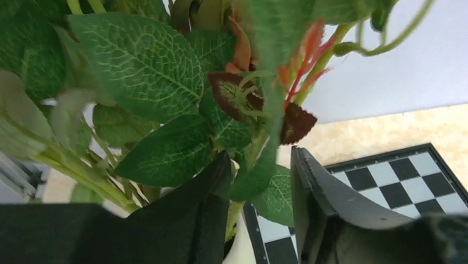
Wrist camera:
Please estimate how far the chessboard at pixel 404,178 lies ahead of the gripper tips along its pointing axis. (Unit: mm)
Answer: ~135 mm
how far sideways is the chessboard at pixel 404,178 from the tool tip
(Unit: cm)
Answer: Right 20.7 cm
